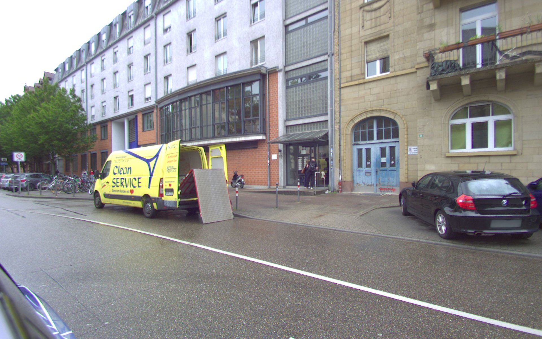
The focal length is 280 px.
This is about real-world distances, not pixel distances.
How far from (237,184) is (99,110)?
89.1ft

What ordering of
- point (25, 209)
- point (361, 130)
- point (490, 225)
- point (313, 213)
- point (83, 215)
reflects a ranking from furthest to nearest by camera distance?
point (361, 130)
point (25, 209)
point (83, 215)
point (313, 213)
point (490, 225)

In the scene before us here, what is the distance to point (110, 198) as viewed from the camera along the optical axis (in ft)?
37.2

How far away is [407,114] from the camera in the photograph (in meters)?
12.5

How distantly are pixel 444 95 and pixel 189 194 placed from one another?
10.6m

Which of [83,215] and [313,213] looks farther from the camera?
[83,215]

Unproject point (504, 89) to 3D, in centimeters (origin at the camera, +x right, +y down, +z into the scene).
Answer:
(845, -275, 1003)

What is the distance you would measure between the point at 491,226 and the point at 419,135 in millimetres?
7215

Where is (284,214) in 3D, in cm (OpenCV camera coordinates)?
(59, 151, 950)

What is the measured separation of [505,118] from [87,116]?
142ft

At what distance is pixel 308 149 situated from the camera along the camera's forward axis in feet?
59.7

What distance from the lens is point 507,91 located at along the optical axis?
33.0 ft

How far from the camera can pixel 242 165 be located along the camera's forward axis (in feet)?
63.2

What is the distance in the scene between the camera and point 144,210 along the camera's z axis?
31.5 ft

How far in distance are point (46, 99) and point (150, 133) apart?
19253 millimetres

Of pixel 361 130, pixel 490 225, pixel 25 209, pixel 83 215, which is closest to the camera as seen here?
pixel 490 225

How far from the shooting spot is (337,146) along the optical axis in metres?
14.7

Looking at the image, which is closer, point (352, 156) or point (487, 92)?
point (487, 92)

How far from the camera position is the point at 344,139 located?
14432 mm

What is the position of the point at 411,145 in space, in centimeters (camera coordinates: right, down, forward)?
(639, -99, 1243)

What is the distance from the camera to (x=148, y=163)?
960cm

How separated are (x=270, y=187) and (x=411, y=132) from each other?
334 inches

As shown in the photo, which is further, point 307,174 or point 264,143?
point 264,143
